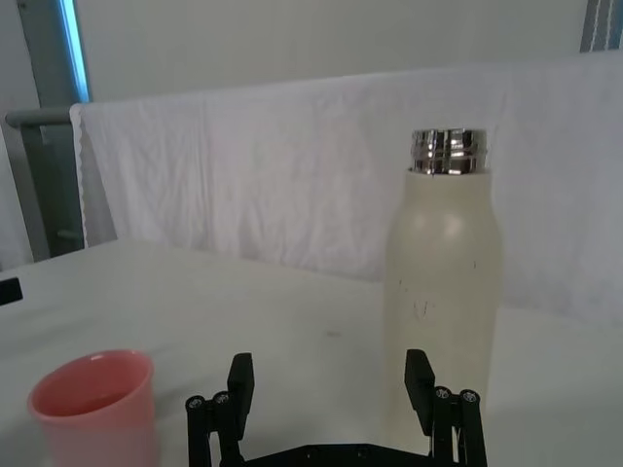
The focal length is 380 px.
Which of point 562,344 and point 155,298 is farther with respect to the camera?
point 155,298

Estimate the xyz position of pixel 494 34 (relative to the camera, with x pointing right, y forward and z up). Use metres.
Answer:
(0.308, 0.651, 0.352)

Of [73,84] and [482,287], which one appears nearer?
[482,287]

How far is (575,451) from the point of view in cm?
27.7

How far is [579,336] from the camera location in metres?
0.430

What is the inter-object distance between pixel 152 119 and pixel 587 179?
78.6 cm

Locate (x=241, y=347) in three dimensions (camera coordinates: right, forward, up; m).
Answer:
(-0.082, 0.431, -0.122)

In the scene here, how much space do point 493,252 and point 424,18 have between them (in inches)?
24.77

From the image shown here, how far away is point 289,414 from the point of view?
1.063 ft

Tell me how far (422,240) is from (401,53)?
0.634 metres

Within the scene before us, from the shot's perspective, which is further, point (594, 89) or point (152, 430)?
point (594, 89)

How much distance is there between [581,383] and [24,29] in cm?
173.1

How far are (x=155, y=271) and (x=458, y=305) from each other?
0.594 m

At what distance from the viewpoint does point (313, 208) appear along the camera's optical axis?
2.201 ft

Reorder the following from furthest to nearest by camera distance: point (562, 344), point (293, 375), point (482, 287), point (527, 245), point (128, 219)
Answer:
point (128, 219) > point (527, 245) > point (562, 344) > point (293, 375) > point (482, 287)

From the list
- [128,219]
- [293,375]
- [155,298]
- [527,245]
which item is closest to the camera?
[293,375]

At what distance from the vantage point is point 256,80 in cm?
86.6

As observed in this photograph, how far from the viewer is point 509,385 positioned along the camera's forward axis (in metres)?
0.350

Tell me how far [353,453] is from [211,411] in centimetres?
5.6

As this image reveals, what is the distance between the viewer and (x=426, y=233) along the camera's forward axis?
0.201 meters

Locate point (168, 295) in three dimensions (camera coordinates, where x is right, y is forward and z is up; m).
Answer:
(-0.221, 0.579, -0.084)

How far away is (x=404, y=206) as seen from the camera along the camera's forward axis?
0.211 m

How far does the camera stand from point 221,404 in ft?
0.483
